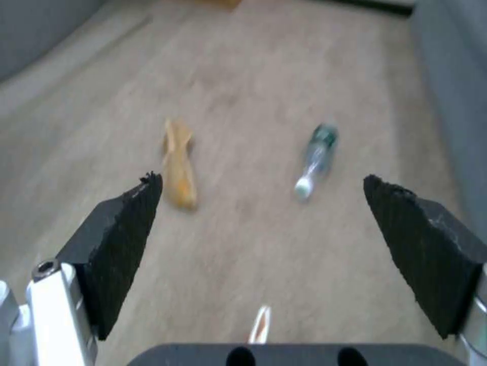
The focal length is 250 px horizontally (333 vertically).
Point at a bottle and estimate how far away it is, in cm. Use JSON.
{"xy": [316, 160], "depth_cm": 54.3}
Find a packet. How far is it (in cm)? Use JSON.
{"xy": [259, 326], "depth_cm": 30.3}
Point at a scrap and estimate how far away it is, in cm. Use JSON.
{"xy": [179, 173], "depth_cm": 51.1}
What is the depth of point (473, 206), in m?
0.495
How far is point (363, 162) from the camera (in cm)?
61.8
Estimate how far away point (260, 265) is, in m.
0.448
